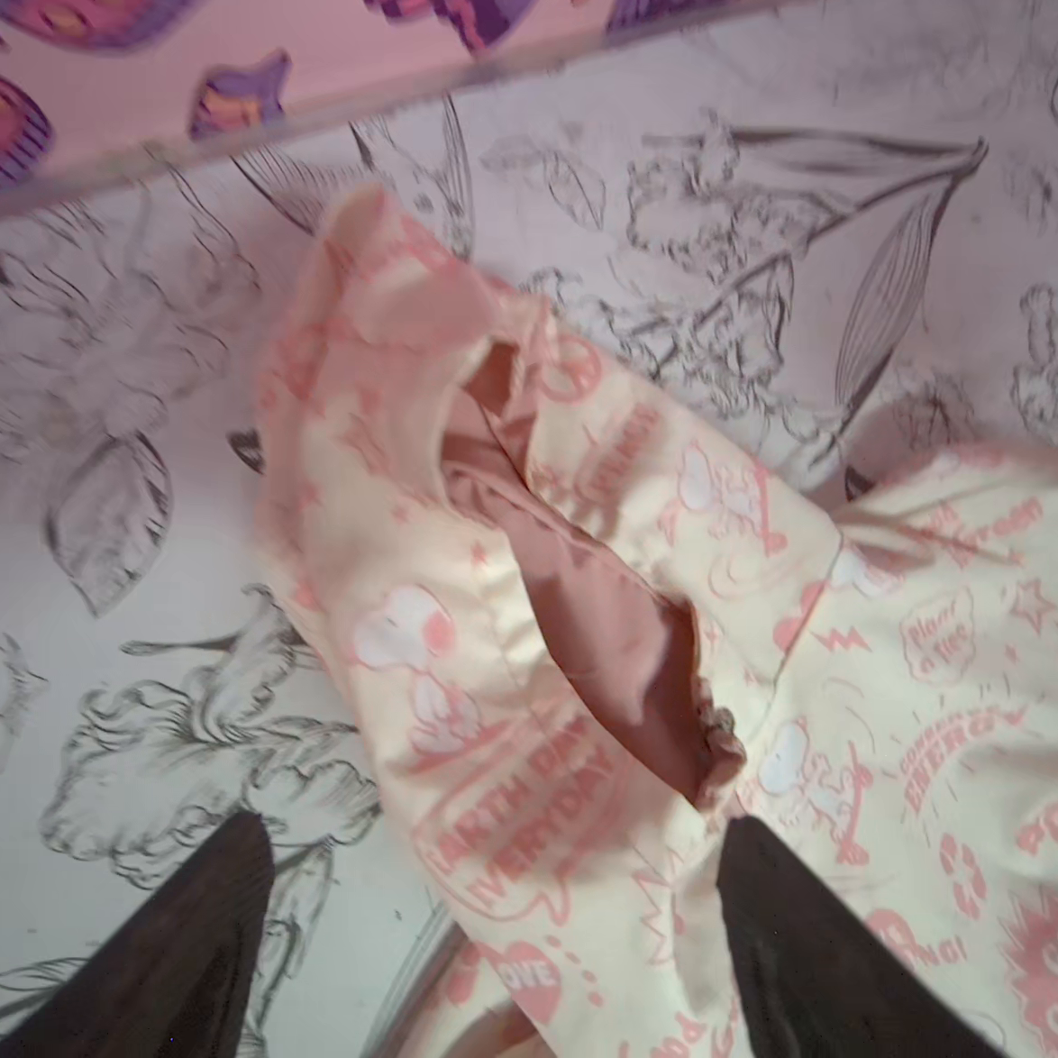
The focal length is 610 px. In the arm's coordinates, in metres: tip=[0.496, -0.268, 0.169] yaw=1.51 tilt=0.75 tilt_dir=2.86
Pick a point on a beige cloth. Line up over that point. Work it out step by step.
Beige cloth: pixel (627, 650)
Spot straight below the gripper: (442, 773)
Error right in the image ≈ 0.070 m
Error up in the image ≈ 0.033 m
Image right, in the arm's axes = (cos(yaw), sin(yaw)) = (cos(1.51), sin(1.51)) = (0.061, 0.998)
Image up, in the arm's axes = (-sin(yaw), cos(yaw)) = (-0.998, 0.061)
Move = error right · image right + error up · image up = 0.070 · (0.061, 0.998) + 0.033 · (-0.998, 0.061) = (-0.029, 0.072) m
New position = tip + move = (0.496, -0.268) + (-0.029, 0.072) = (0.467, -0.196) m
Distance to move = √((-0.029)² + 0.072²) = 0.078 m
Lined up before the move (within 0.02 m)? 0.078 ≥ 0.02, so no
